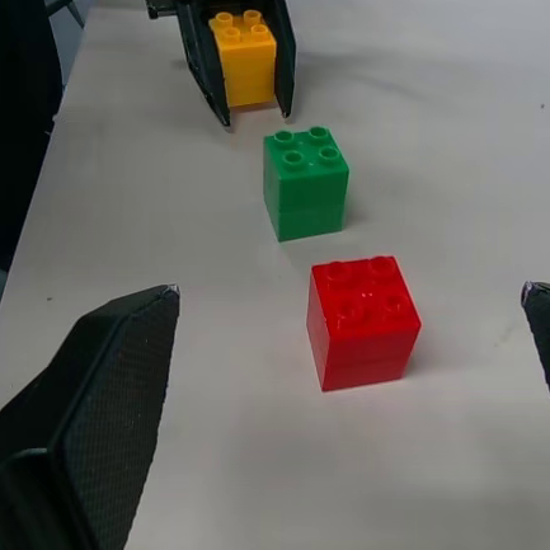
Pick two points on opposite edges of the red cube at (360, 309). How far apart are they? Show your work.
Physical size ≈ 4.3 cm
Opposite edges: (353, 261), (373, 383)
Size in pixels = √((373 − 353)² + (383 − 261)²) = 124 px
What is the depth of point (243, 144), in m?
0.26
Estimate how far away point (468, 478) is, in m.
0.15
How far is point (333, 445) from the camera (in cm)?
16.0
